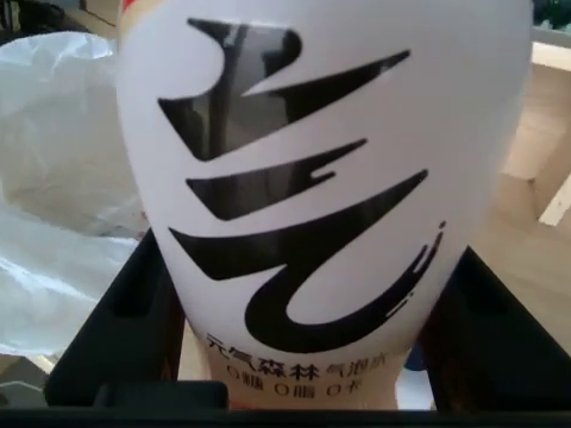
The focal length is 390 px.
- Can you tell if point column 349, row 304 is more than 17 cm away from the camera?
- no
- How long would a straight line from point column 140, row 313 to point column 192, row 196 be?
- The Euclidean distance from point column 140, row 313 to point column 192, row 196 measures 3.3 cm.
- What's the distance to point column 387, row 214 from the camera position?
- Relative to the camera, point column 387, row 214 sits at a depth of 6.3 cm.
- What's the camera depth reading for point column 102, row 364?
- The depth of point column 102, row 364 is 6.8 cm.
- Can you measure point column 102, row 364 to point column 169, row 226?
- distance from point column 102, row 364 to point column 169, row 226 is roughly 2.7 cm
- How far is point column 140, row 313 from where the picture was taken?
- In camera coordinates, point column 140, row 313 has a depth of 8.1 cm.
